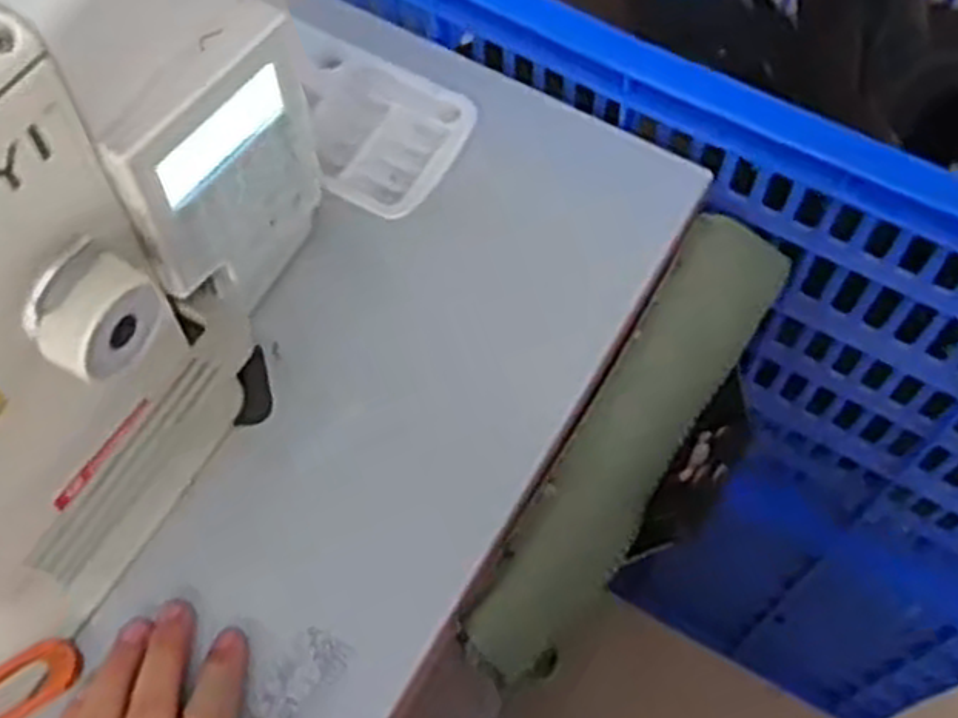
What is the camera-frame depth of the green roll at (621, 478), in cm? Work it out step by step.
Edge pixels: (754, 232), (489, 672)
True size across the line of sight: about 24.4 cm
Size in the image = sqrt((754 - 489)^2 + (672 - 232)^2) = 514 px
Focal length: about 1120 px
Distance from the camera = focal length * true size / size in the image = 1120 * 24.4 / 514 = 53.2 cm
